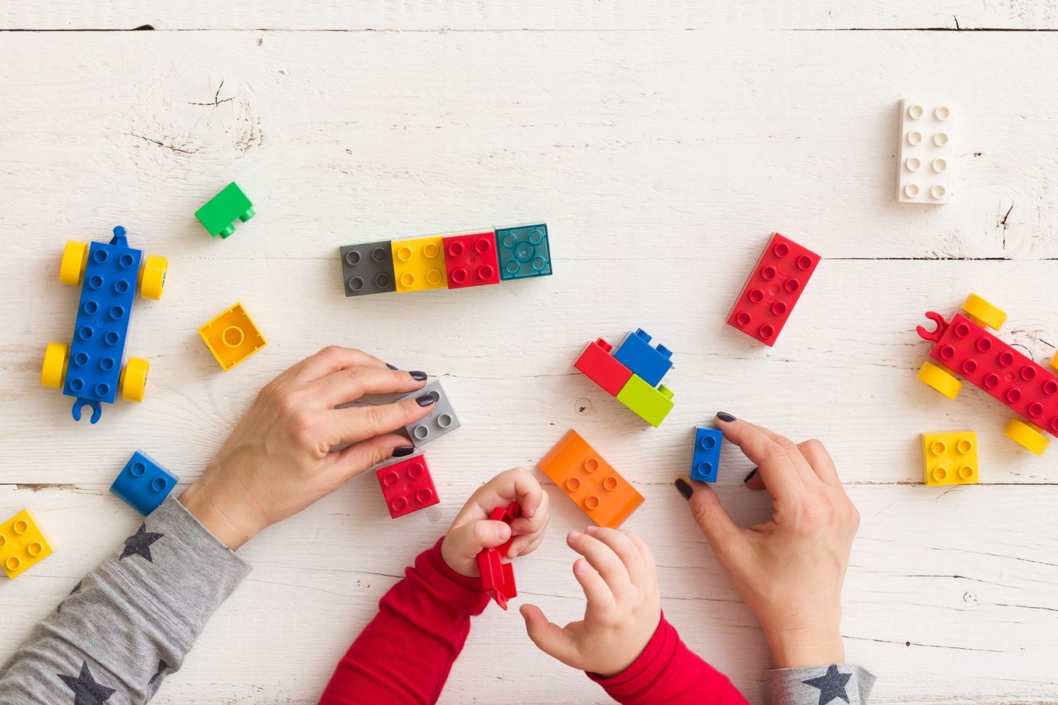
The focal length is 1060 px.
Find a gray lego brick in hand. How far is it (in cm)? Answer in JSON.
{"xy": [435, 418], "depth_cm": 65.4}
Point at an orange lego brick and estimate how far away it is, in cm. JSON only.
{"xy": [590, 481], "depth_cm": 65.9}
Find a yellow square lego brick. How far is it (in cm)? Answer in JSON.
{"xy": [232, 336], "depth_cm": 65.4}
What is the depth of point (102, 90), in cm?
65.0
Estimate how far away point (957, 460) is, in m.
0.666
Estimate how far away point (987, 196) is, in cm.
66.7
